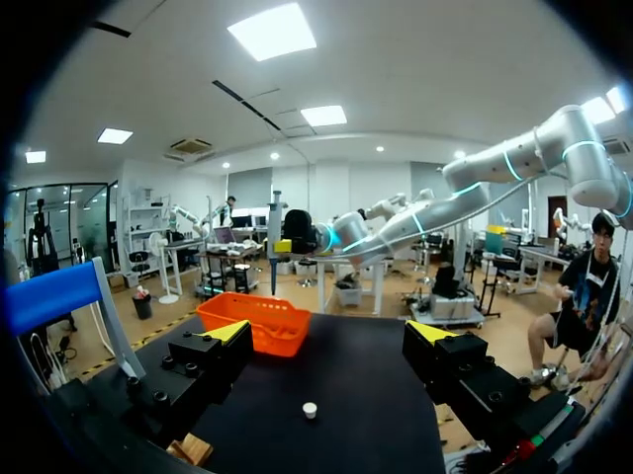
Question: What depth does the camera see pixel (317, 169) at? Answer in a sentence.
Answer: Pixel (317, 169) is at a depth of 508.4 centimetres.

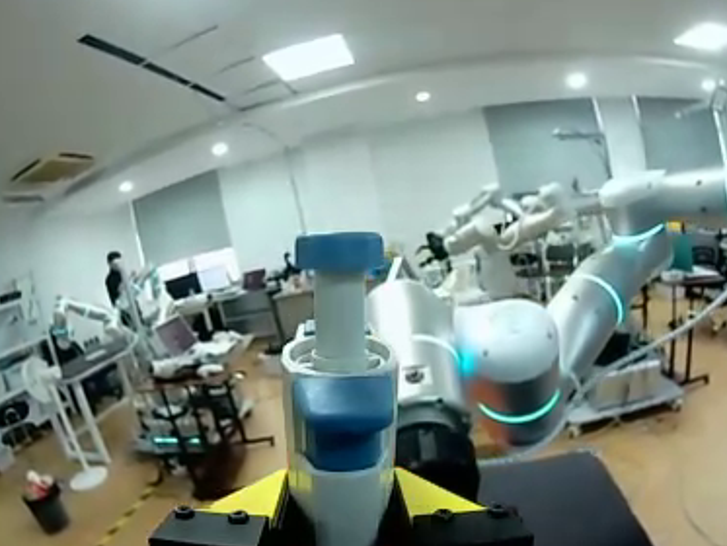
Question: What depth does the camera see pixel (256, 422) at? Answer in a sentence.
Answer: Pixel (256, 422) is at a depth of 289.0 centimetres.

